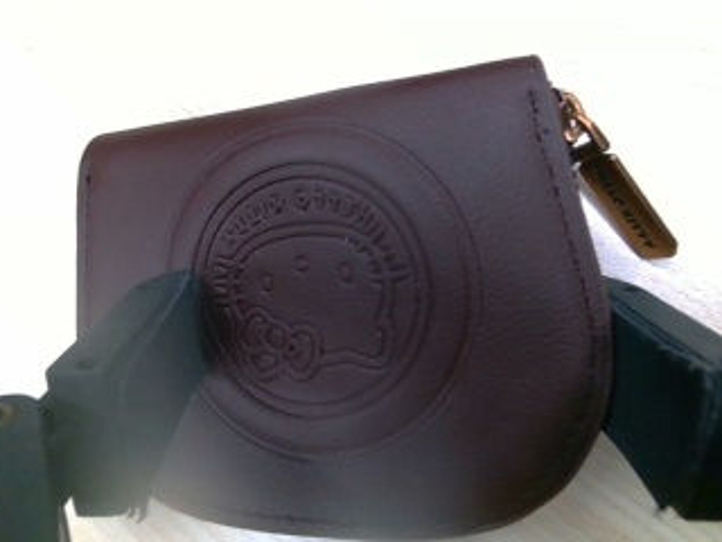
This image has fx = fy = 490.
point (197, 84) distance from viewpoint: 12.6 cm
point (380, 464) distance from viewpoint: 9.2 cm
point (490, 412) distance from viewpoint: 8.8 cm
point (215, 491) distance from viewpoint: 10.1 cm
